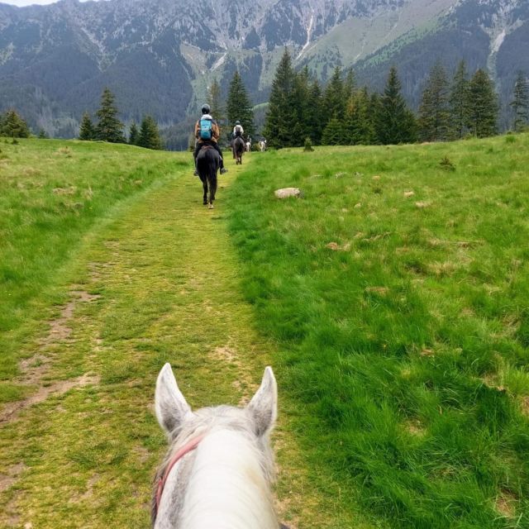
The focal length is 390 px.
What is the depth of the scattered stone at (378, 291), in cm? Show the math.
Edge pixels: (365, 289), (388, 292)
True size: about 36.3 cm
Size in the image = sqrt((388 - 365)^2 + (292 - 289)^2) = 23 px
Distance = focal length * true size / size in the image = 390 * 36.3 / 23 = 615.5 cm
